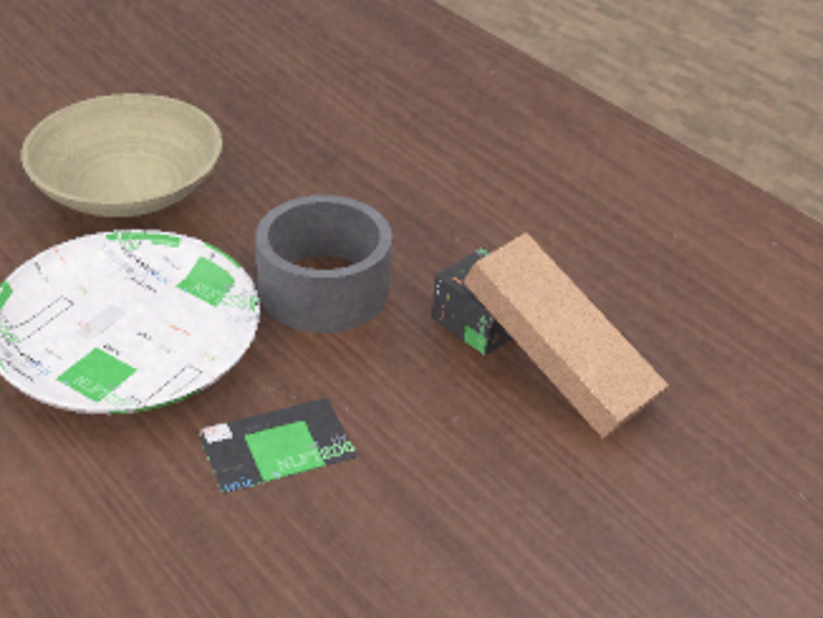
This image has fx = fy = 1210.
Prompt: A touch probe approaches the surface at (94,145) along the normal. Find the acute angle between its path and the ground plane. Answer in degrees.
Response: about 51 deg

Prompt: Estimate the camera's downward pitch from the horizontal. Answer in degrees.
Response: about 40 deg

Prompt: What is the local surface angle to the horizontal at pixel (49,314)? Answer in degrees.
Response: about 1 deg

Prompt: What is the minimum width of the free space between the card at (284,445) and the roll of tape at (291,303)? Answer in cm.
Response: about 6.4 centimeters

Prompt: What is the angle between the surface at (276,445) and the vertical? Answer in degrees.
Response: about 90 deg

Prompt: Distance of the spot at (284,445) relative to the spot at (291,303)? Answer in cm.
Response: about 11.2 centimeters

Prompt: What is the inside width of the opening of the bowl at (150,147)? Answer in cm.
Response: about 14.2 centimeters

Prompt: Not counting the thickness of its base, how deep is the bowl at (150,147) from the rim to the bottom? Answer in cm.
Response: about 3.8 centimeters

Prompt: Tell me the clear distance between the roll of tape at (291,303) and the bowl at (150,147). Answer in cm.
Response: about 7.3 centimeters

